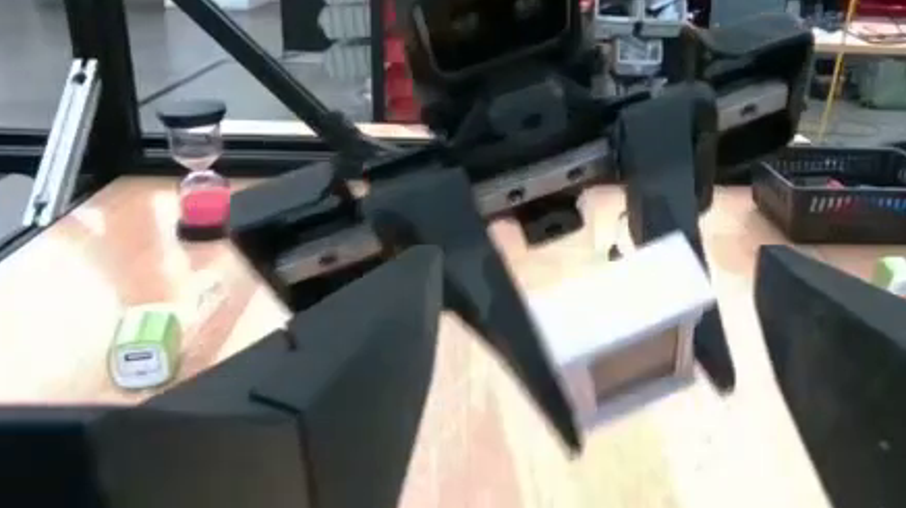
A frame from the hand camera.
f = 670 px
- Should the end effector go left or right so it's aligned with the small hourglass at (189, 119)?
A: left
B: right
- A
- What distance along the pointing axis separates the jaws from the small hourglass at (189, 119)?
A: 66 centimetres
B: 36 centimetres
- B
